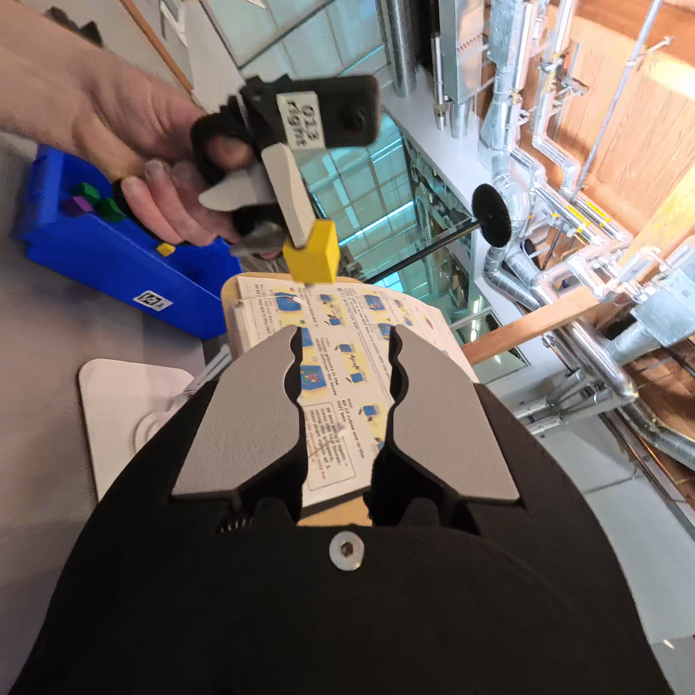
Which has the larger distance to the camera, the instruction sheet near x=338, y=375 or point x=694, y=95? Point x=694, y=95.
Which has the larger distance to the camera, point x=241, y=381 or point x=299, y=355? Point x=299, y=355.
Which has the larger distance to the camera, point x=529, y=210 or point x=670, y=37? Point x=529, y=210.
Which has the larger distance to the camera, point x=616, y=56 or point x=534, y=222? Point x=534, y=222.
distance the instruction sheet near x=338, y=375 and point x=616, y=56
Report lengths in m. Approx. 3.1 meters.
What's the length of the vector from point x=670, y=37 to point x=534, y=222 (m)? Approx. 1.7 meters.
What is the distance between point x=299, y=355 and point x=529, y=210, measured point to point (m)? Approx. 3.6 meters.
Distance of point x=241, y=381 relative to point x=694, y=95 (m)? Approx. 2.9 meters.
